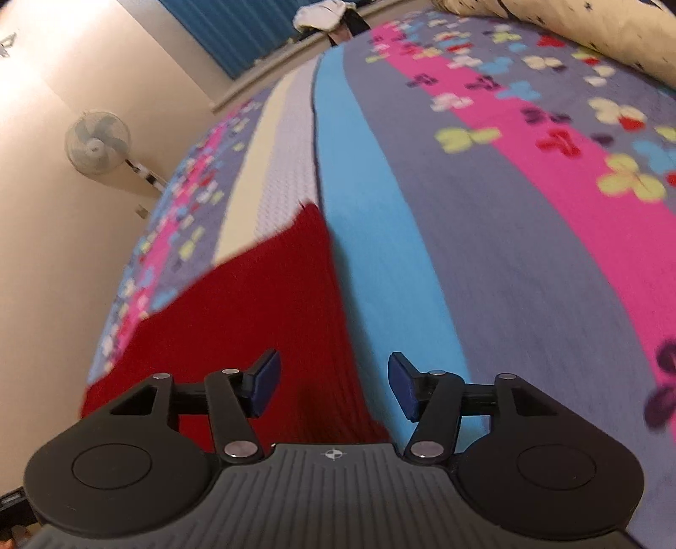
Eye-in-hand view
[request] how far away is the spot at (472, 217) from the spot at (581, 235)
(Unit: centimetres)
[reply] 9.9
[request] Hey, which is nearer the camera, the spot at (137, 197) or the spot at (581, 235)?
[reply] spot at (581, 235)
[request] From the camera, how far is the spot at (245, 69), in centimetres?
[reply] 197.3
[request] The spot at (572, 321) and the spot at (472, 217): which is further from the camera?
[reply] spot at (472, 217)
